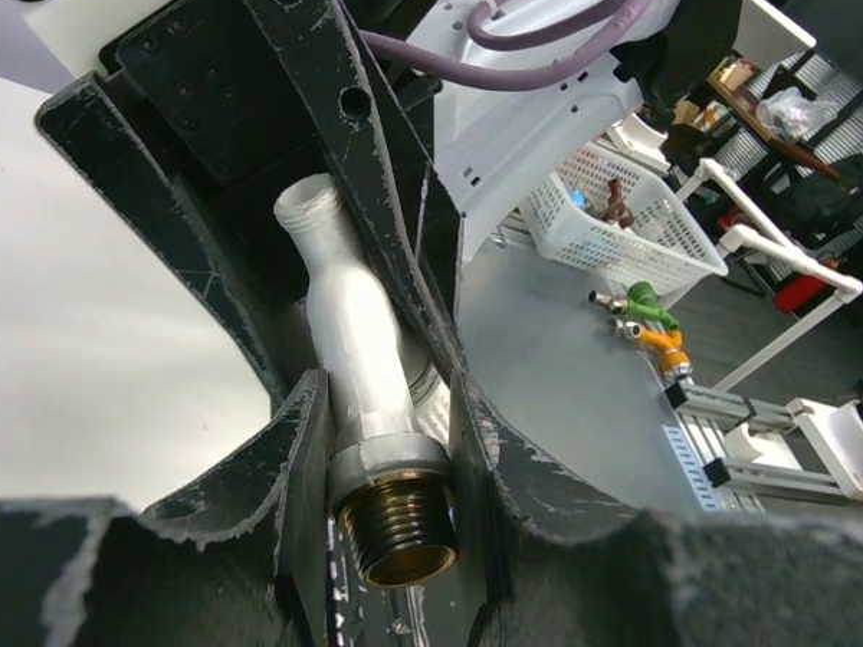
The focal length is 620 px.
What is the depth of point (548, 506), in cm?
7.1
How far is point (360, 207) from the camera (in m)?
0.160
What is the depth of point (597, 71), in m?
0.424
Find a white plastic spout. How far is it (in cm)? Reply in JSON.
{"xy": [353, 319], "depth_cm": 14.9}
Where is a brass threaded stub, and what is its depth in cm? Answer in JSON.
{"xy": [394, 518], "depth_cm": 11.4}
